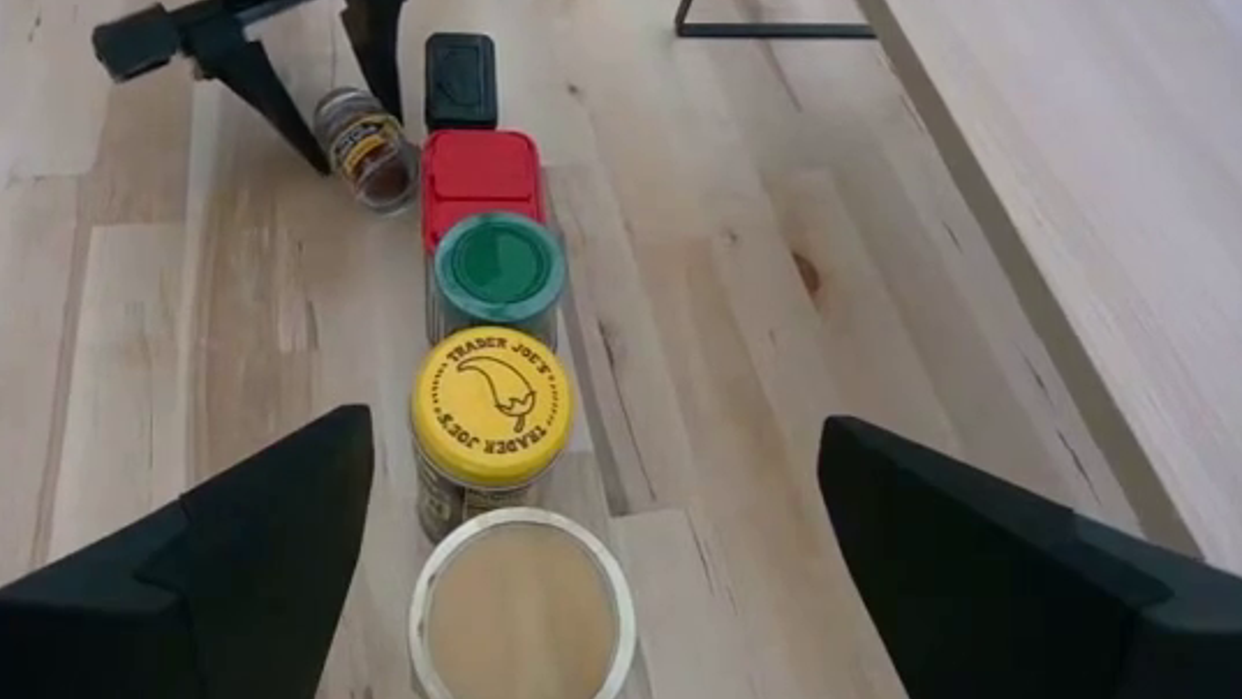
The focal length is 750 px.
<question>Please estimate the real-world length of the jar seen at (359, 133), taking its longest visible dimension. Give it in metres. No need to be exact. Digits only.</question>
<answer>0.07</answer>
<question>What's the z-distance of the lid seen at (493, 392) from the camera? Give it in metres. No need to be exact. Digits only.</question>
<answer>0.22</answer>
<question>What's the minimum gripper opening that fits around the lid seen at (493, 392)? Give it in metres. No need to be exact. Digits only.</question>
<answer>0.05</answer>
